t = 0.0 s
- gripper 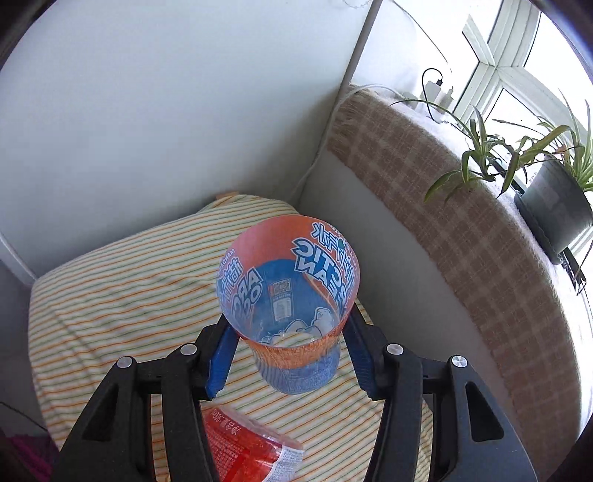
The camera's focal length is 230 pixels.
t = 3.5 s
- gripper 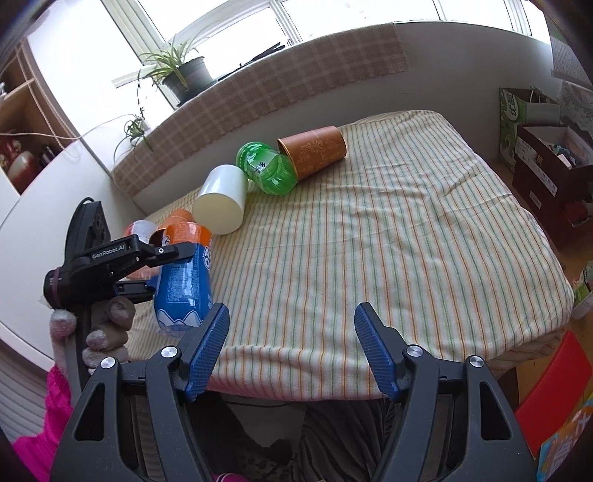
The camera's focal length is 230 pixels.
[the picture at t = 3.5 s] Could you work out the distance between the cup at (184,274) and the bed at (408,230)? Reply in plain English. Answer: About 21.5 centimetres.
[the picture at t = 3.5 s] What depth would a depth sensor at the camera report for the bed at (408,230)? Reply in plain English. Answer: Close to 19.3 centimetres.
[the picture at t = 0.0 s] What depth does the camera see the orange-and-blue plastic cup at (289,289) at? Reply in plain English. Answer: Its depth is about 12.1 centimetres.
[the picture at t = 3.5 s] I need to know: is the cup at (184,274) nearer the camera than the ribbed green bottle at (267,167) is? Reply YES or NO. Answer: YES.
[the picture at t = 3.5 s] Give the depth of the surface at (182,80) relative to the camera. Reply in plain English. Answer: That's 44.7 centimetres.
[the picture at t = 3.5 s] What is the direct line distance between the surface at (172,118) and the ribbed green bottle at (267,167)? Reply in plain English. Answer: About 39.9 centimetres.
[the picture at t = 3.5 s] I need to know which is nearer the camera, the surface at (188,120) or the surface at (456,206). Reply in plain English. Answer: The closer one is the surface at (456,206).
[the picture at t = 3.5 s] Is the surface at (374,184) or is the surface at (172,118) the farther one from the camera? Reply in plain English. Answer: The surface at (172,118) is the farther one.
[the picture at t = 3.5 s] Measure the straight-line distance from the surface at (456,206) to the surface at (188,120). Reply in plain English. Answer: Estimated: 58.3 centimetres.
